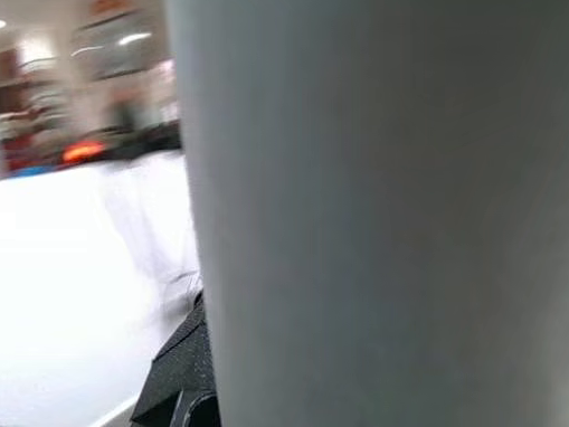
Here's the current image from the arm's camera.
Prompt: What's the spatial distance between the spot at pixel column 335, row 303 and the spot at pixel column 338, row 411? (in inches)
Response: 0.6 in

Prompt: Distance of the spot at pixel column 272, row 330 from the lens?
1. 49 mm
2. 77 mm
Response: 1. 49 mm

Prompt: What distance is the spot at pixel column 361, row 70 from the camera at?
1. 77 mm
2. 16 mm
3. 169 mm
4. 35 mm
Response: 4. 35 mm

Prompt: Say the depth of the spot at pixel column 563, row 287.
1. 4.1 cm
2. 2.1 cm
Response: 1. 4.1 cm

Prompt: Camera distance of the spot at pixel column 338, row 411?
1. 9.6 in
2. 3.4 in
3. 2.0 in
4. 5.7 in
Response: 3. 2.0 in

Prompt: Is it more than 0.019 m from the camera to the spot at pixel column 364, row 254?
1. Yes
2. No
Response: 1. Yes

